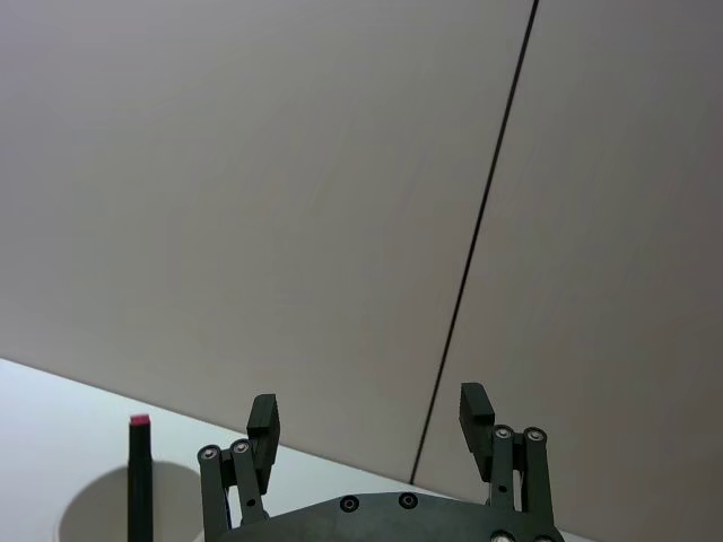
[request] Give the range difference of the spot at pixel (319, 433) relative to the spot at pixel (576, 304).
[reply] 98 mm
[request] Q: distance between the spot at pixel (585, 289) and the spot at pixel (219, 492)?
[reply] 326 mm
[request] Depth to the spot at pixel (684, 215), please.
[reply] 324 mm
